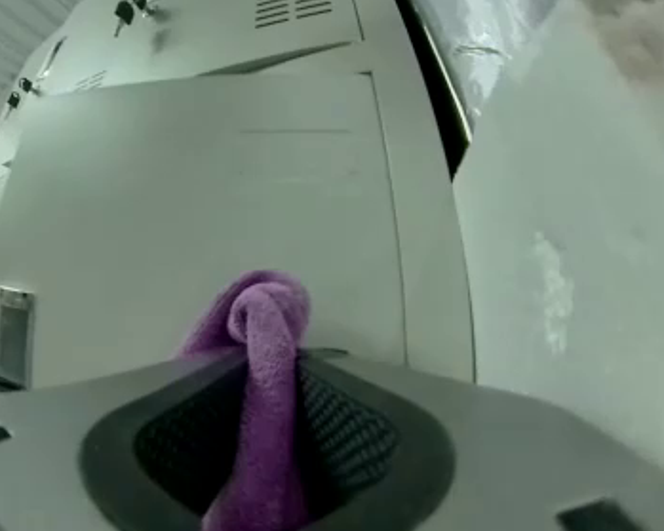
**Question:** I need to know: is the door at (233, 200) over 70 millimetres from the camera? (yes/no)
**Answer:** yes

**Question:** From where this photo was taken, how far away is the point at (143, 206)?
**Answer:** about 131 millimetres

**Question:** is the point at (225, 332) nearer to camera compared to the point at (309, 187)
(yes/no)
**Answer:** yes

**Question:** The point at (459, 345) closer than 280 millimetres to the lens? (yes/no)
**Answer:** yes

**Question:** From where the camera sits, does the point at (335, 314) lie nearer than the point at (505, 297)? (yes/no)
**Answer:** no

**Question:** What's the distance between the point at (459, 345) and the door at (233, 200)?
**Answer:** about 132 millimetres

